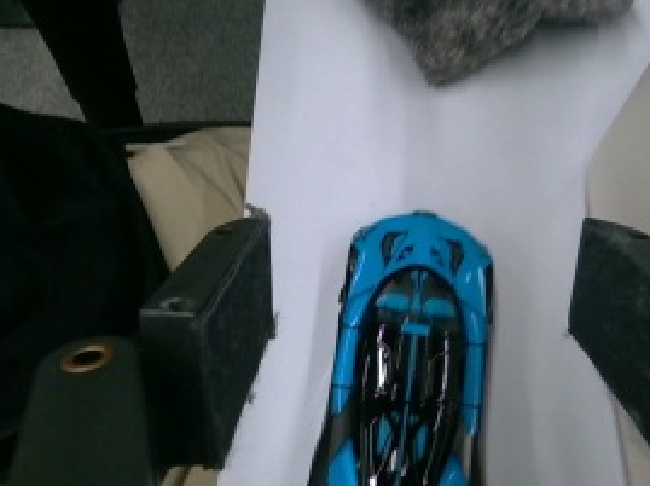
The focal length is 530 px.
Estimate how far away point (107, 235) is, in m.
0.317
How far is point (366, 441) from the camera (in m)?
0.200
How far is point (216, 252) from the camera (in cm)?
8.4
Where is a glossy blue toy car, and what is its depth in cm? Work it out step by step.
Location: (409, 359)
Edge pixels: (335, 355), (485, 366)
Size in pixels = √((485 − 335)² + (366 − 355)²) = 150 px
Real size ≈ 6.2 cm
Distance = focal length × real size ÷ size in pixels = 530 × 6.2 ÷ 150 = 21.9 cm
